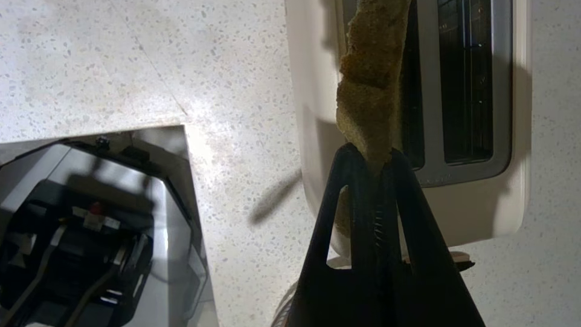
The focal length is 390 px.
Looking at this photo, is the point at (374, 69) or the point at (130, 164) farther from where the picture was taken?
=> the point at (130, 164)
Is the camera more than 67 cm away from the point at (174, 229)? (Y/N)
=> Y
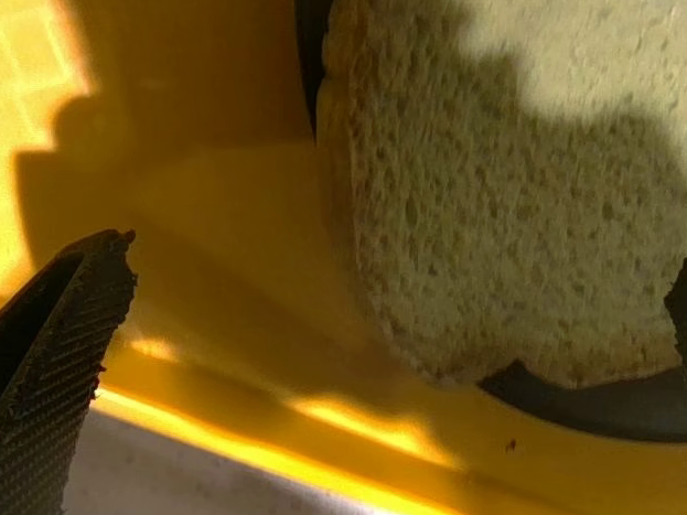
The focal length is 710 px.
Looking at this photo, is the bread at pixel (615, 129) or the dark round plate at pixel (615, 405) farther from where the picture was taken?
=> the dark round plate
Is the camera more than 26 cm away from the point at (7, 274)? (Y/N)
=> N
